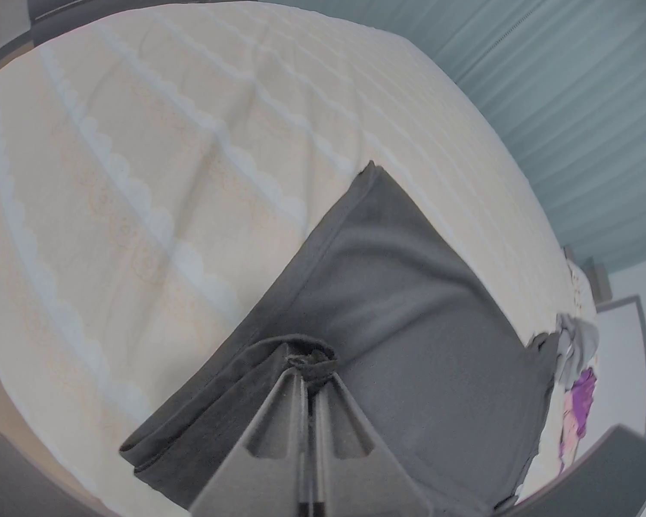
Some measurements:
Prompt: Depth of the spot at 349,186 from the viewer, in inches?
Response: The depth is 7.5 inches.

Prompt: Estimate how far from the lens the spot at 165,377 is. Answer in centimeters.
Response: About 9.3 centimeters from the camera.

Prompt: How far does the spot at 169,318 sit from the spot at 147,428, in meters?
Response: Approximately 0.060 meters.

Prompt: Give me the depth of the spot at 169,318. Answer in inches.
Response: The depth is 4.1 inches.

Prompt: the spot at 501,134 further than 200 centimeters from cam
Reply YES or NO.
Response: NO

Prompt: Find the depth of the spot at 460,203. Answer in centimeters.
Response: I'd estimate 29.3 centimeters.

